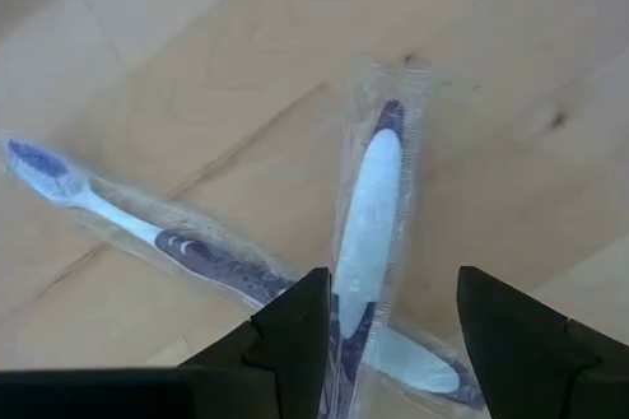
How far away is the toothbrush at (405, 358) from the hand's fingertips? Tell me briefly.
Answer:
The toothbrush at (405, 358) is 30 mm away.
